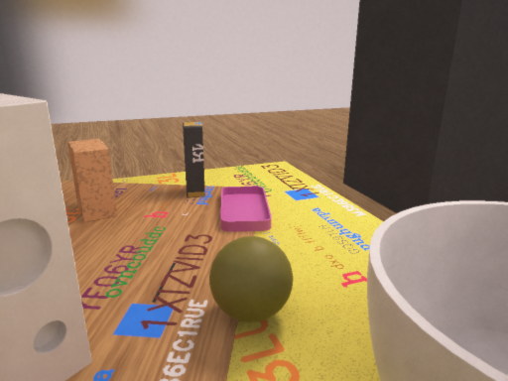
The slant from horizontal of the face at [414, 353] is 86 degrees.
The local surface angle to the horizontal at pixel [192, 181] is 90 degrees.
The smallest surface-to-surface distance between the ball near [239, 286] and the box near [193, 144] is 204 millimetres.
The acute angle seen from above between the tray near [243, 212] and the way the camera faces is 4 degrees.
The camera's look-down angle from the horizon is 20 degrees.
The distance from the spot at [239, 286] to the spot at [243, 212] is 201 millimetres.
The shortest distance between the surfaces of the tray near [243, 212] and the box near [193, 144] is 21 millimetres.
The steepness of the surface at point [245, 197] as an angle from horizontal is 2 degrees.
